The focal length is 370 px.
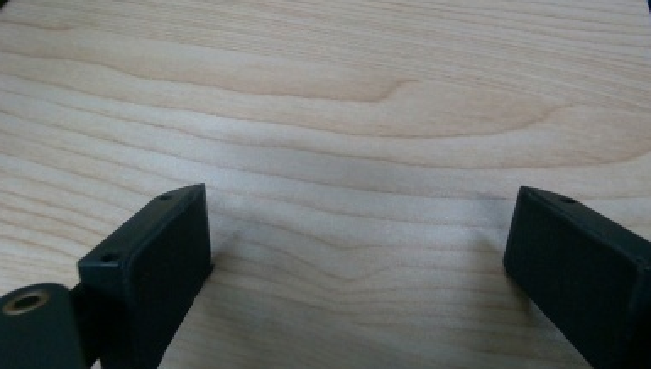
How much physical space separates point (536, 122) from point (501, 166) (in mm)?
23

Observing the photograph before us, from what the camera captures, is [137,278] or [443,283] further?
[443,283]

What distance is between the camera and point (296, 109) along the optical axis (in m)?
0.13

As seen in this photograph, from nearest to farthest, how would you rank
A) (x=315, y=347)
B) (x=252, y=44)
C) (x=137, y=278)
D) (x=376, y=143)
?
1. (x=137, y=278)
2. (x=315, y=347)
3. (x=376, y=143)
4. (x=252, y=44)

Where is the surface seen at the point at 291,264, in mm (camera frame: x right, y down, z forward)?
(-9, 22, 101)

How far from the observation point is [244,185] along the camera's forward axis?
112 mm

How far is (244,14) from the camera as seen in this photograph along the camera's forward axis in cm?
14.9

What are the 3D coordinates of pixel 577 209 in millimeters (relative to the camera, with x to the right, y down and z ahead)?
(51, 5, 75)

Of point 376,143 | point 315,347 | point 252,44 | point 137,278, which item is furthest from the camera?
point 252,44

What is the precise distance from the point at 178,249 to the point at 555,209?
0.252 ft

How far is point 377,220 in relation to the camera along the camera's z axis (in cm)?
10.7

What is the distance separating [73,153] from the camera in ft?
0.39

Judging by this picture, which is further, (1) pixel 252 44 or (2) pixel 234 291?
(1) pixel 252 44

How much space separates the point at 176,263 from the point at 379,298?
2.05 inches

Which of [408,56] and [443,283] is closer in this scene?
[443,283]

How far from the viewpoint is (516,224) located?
8.6cm

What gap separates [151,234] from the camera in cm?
6.5

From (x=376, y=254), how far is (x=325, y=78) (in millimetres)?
67

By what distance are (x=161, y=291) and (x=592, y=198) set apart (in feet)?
0.39

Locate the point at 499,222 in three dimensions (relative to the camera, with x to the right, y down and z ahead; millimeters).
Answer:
(51, 11, 107)

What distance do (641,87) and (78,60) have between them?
0.21 meters

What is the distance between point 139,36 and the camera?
0.470 feet

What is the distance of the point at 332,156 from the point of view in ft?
0.39
